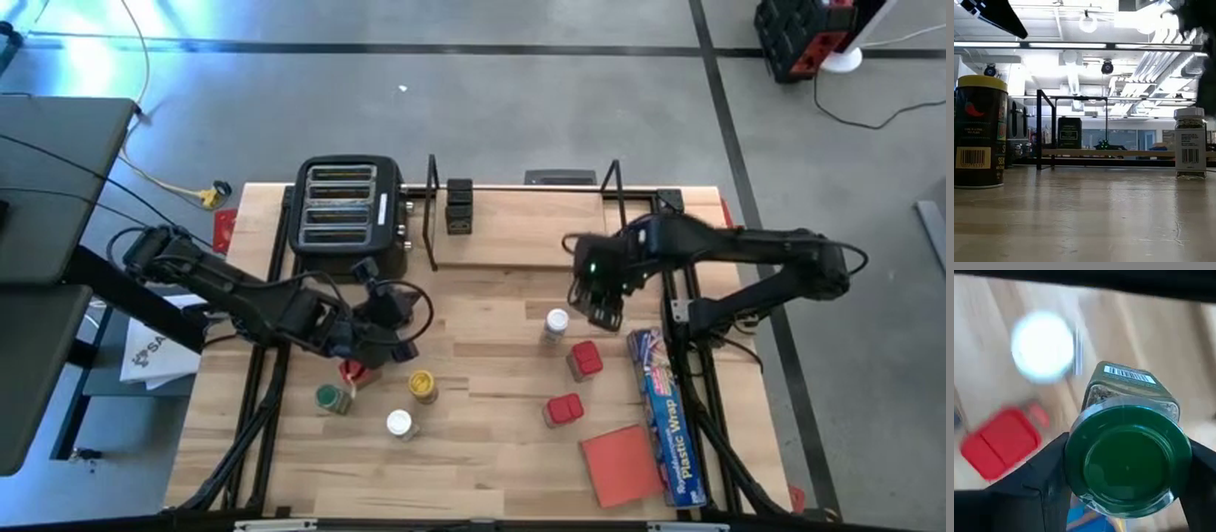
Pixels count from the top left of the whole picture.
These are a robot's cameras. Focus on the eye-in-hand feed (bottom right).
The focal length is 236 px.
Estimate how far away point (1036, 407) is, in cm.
28.0
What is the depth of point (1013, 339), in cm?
16.7
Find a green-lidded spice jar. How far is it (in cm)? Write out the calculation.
Pixel: (1128, 461)
Opposite edges: (1071, 430), (1191, 458)
Apparent size = √((1191 - 1071)² + (458 - 430)²) = 123 px
True size ≈ 4.3 cm
Depth = focal length × true size / apparent size = 236 × 4.3 / 123 = 8.3 cm
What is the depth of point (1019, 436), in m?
0.20
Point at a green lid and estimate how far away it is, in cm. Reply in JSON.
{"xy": [1080, 451], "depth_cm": 8.2}
